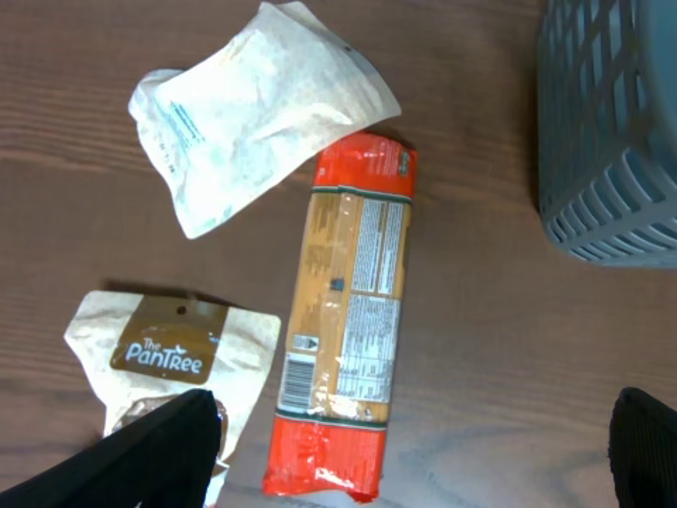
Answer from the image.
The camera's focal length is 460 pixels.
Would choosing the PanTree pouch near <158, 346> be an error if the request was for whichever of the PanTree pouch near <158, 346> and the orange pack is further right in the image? yes
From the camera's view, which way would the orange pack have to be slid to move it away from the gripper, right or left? left
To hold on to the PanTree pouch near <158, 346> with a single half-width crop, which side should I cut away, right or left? right
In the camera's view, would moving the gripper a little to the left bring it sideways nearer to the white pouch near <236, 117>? yes
